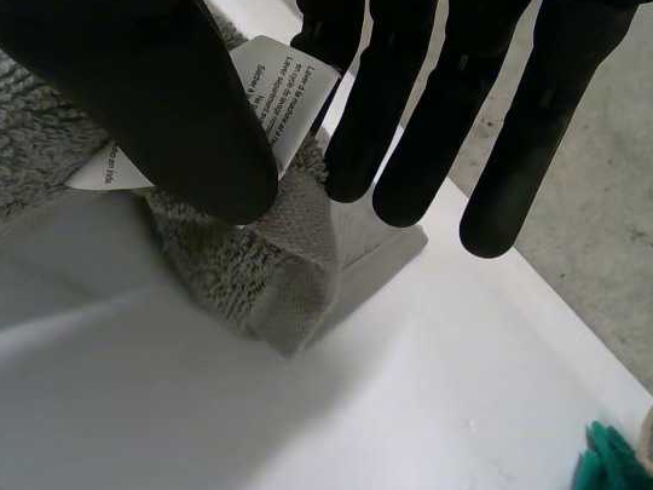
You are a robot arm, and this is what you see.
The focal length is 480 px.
- the point at (536, 408) observed depth: 27.9 cm
- sensor-to-point at (62, 340) distance: 13.3 cm
- est. distance the point at (402, 471) to the point at (536, 408): 13.9 cm
- depth order the point at (601, 208) vs the point at (93, 445) - farther: The point at (601, 208)
- spatial distance the point at (93, 445) to the point at (62, 340): 3.0 cm
- the point at (402, 471) z distance from camera: 17.9 cm
- the point at (327, 457) / the point at (647, 260) distance: 47.4 cm
- farther object (the point at (327, 457) | the point at (647, 260)): The point at (647, 260)
